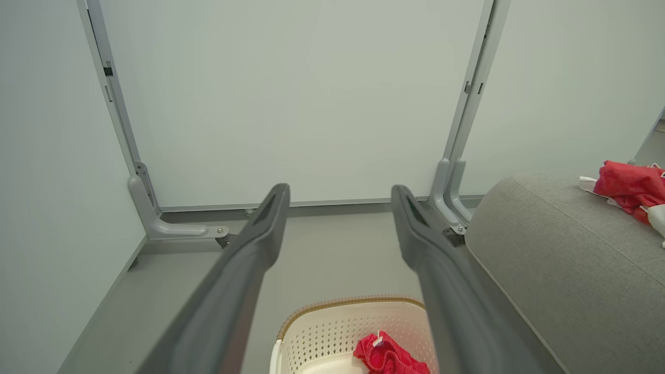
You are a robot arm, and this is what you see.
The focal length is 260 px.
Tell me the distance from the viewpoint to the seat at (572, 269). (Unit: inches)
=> Approx. 16.2 in
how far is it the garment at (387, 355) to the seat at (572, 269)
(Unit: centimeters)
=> Approx. 35.1 cm
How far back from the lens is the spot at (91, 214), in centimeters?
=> Approx. 47.7 cm
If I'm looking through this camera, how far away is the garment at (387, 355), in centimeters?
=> Approx. 45.9 cm
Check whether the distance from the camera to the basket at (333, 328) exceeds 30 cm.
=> Yes
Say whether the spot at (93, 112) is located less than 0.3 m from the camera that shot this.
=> No
